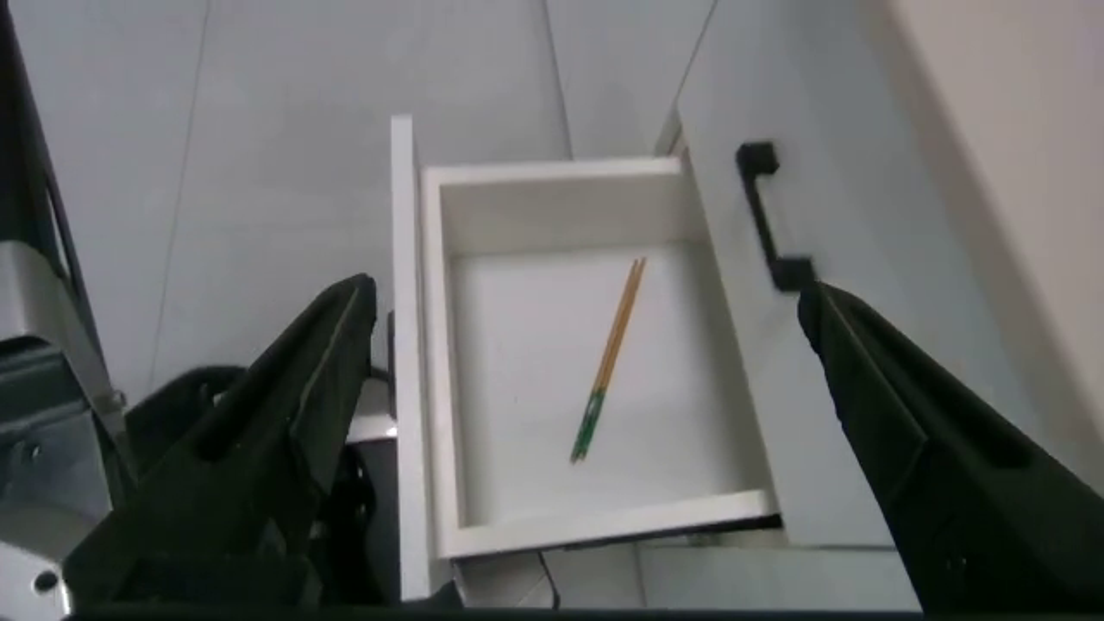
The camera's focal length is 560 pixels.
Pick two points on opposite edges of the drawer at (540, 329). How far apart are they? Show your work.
True size ≈ 31.8 cm
Endpoints: (504, 165), (588, 541)
Size in the image = √((588 - 504)² + (541 - 165)²) = 385 px
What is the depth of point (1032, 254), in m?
0.186
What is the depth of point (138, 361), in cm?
93.0
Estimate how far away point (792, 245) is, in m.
0.326
